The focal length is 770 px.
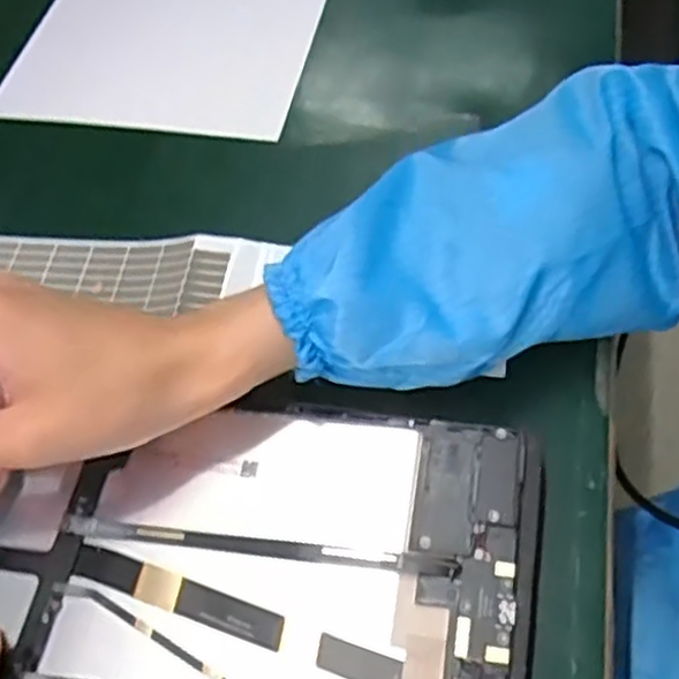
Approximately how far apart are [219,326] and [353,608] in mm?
125

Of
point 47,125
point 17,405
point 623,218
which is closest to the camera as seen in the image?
point 17,405

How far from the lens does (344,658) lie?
0.308m

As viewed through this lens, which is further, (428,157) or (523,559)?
(428,157)

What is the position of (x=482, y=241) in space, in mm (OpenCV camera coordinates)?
(63, -43, 329)

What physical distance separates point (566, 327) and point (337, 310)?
106mm

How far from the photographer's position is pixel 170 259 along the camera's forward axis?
1.409 ft

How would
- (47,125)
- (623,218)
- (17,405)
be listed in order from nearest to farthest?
(17,405)
(623,218)
(47,125)

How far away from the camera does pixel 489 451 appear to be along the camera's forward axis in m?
0.332

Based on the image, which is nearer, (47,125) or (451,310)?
(451,310)

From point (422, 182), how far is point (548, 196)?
0.197ft

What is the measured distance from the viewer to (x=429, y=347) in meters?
0.323

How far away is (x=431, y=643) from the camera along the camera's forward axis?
1.003 ft

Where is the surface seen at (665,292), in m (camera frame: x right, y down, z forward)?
(0.156, -0.022, 0.353)

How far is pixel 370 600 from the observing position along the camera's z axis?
0.316 m

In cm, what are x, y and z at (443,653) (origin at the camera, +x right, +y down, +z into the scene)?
(4.1, 11.9, 30.4)

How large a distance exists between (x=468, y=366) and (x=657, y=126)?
132 mm

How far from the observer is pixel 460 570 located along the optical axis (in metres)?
0.313

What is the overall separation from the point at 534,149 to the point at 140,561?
246 mm

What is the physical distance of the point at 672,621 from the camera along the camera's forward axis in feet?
1.518

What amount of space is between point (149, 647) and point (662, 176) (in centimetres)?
28.5

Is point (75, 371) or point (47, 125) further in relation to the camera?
point (47, 125)

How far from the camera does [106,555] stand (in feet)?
1.121
